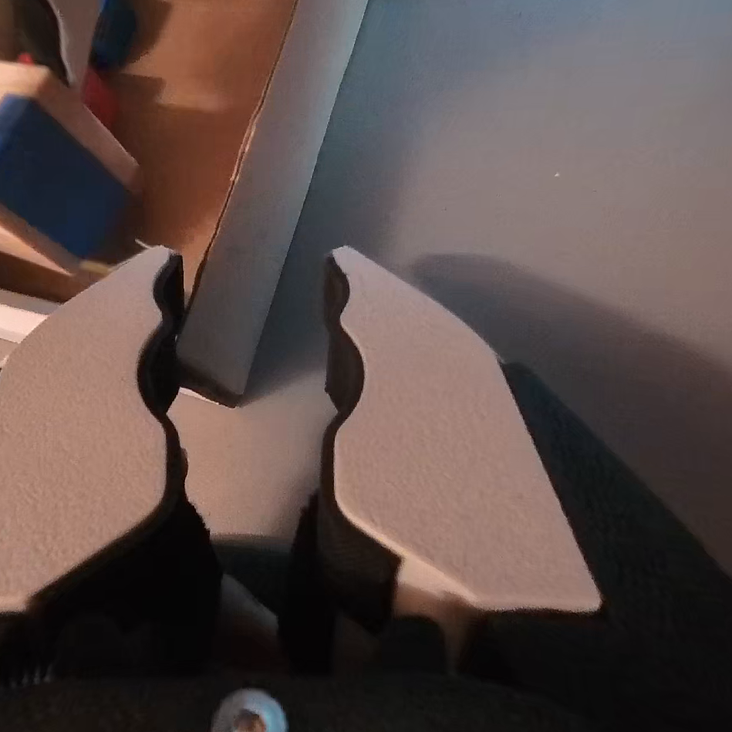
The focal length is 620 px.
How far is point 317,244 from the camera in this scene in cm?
17.7

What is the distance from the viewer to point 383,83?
18.7cm

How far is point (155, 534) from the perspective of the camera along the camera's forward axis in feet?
0.225

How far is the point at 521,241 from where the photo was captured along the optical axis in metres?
0.171

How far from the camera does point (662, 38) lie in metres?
0.180

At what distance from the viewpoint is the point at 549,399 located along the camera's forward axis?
0.094 m

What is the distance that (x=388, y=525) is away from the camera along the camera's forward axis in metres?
0.073
